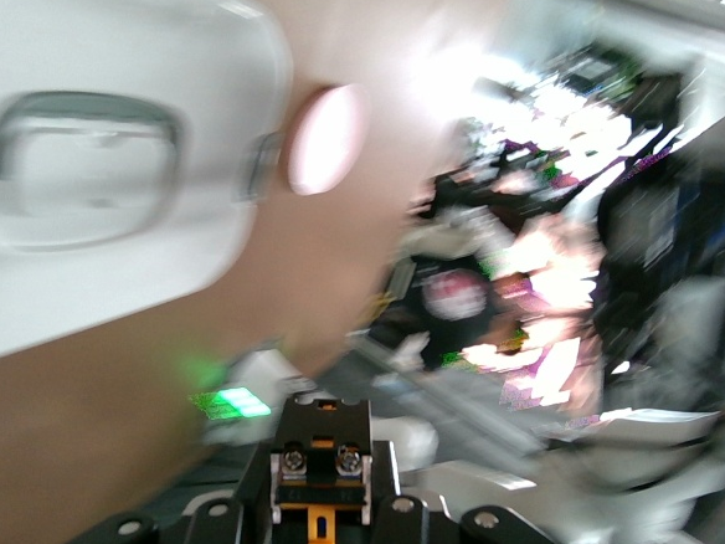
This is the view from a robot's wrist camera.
How distant is the orange switch at (322,527) from point (56,219)?
[1] 24.9 centimeters
[2] 11.7 centimeters
[1] 24.9 centimeters
How much distance lies between point (291,444) and point (389,73), point to point?
[1] 89.2 centimeters
[2] 128.3 centimeters
[1] 89.2 centimeters
More than 5 centimeters between the camera and the orange switch at (322,527)?
[1] Yes
[2] No
[1] Yes
What's the depth to point (416,56)?
[1] 58.4 centimeters
[2] 34.4 centimeters
[3] 167.9 centimeters
[4] 99.0 centimeters
[4] 99.0 centimeters
Please tell me the depth of point (389,73) as seen from the camera.
[1] 54.3 centimeters
[2] 92.0 centimeters
[3] 32.0 centimeters
[4] 155.9 centimeters
[2] 92.0 centimeters
Is point (291,444) farther from the camera than point (50,391), or is it the other way around?
[1] point (50,391)
[2] point (291,444)
[1] point (50,391)
At what distance from the camera does point (126,390) appear?
[1] 67.8 centimeters
[2] 105.9 centimeters
[1] 67.8 centimeters
Quick one: depth of point (56,219)?
[1] 238.5 centimeters
[2] 57.2 centimeters
[3] 116.8 centimeters
[4] 28.0 centimeters
[4] 28.0 centimeters
